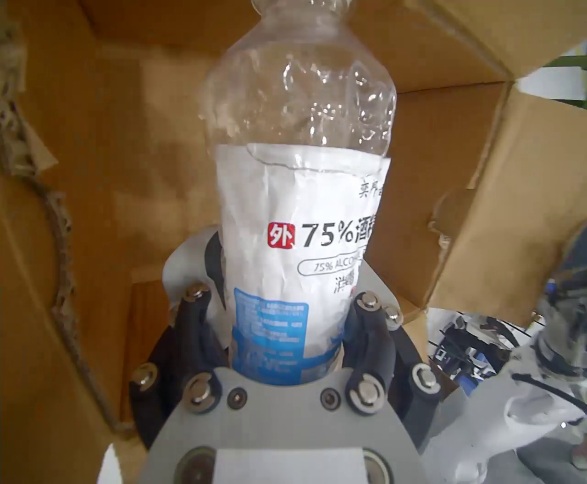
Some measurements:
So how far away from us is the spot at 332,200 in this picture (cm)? 6.2cm
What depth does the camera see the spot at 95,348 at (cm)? 10.3cm
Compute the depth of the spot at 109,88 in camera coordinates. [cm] 15.9cm
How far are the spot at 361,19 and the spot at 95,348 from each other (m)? 0.229m
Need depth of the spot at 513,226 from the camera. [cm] 20.0cm
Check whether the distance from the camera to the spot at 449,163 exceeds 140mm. yes
